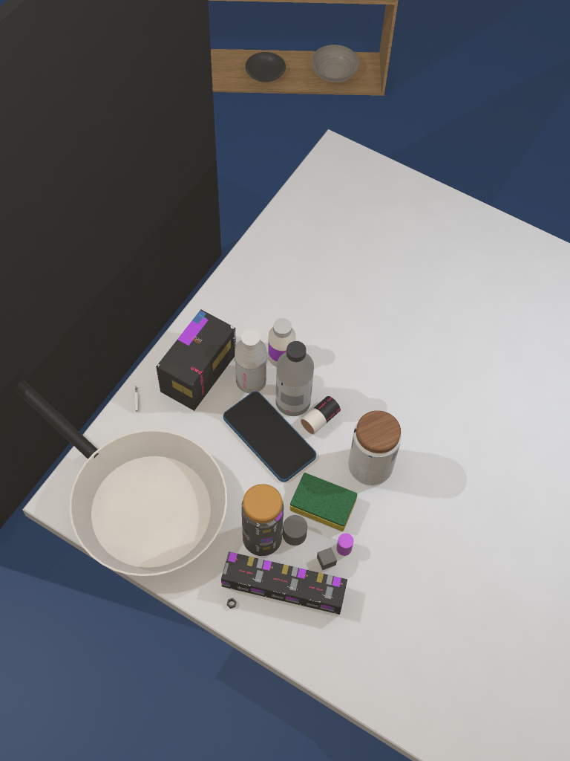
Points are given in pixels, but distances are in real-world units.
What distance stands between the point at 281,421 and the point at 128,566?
341 millimetres

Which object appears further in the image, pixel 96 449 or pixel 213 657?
pixel 213 657

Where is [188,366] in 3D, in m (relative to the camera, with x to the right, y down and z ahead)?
(-0.154, -0.023, 1.598)

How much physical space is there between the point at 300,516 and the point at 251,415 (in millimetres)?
203

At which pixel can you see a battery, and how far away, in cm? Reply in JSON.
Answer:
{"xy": [320, 415], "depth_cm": 162.1}

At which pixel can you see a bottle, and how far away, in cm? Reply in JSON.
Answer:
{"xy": [294, 380], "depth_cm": 155.2}

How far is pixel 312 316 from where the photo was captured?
1.75 metres

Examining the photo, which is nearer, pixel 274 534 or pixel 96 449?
pixel 274 534

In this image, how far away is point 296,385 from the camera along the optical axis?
1563 mm

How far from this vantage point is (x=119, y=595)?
7.030 ft

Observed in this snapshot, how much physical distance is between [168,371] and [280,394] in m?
0.18

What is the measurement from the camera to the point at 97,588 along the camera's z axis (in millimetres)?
2149

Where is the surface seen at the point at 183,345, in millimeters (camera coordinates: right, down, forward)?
(-164, -56, 1616)

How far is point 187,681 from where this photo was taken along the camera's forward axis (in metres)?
2.06

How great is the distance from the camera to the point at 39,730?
6.575 feet

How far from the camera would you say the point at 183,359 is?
1604mm

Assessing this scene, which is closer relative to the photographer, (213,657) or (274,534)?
(274,534)

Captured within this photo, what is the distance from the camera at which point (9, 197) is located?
5.352ft

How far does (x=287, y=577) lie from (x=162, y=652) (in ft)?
2.34
